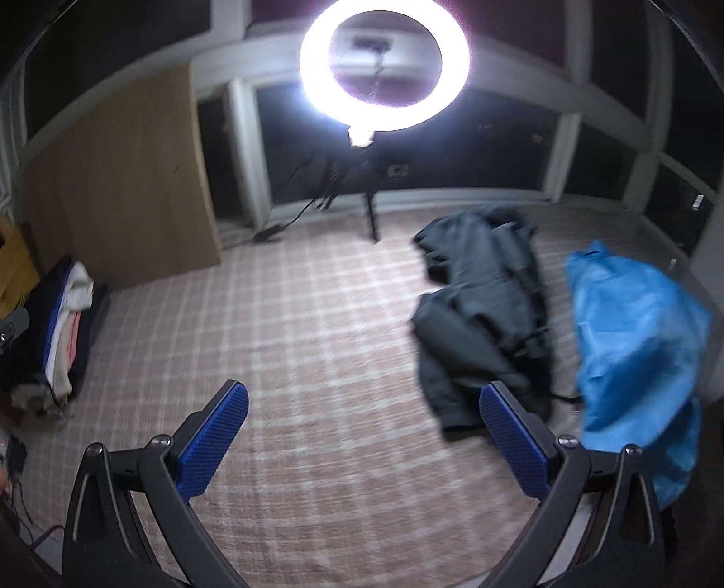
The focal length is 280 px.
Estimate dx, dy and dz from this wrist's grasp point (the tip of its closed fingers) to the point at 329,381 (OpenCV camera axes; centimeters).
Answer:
(-4.4, 6.3, 20.5)

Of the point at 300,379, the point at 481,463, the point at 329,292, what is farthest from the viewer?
the point at 329,292

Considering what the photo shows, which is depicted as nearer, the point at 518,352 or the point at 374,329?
the point at 518,352

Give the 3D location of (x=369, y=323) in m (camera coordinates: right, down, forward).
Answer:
(0.008, 0.032, 0.403)

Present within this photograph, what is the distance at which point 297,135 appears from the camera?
1.640 ft

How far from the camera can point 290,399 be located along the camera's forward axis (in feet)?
1.035

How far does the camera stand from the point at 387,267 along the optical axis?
496mm

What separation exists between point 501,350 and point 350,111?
1.368 feet

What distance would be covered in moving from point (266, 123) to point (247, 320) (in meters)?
0.402

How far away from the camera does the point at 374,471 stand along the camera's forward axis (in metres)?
0.255

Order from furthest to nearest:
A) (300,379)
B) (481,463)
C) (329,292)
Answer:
(329,292), (300,379), (481,463)

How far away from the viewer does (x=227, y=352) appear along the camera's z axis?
363 mm

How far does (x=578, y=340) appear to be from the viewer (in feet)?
1.122

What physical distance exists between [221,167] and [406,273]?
443 millimetres

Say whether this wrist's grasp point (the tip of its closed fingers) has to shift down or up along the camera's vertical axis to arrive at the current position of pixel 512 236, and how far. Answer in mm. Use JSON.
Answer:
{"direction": "up", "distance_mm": 135}

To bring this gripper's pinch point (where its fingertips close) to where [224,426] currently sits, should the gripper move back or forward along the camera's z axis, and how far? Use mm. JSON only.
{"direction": "back", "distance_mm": 42}

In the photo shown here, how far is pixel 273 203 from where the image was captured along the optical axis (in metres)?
0.602

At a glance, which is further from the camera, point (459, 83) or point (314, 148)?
point (314, 148)

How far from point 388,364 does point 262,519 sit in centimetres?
24.8

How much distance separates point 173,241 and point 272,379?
0.346m

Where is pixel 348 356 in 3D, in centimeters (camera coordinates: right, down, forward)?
(-2.0, 7.2, 36.2)

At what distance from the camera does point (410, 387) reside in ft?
1.075

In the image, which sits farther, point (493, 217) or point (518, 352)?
point (493, 217)

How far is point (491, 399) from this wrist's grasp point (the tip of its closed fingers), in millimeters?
59

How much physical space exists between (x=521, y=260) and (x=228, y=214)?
0.595 m

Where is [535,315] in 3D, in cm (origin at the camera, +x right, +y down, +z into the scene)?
(22.3, 1.8, 30.9)

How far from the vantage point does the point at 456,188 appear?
688 mm
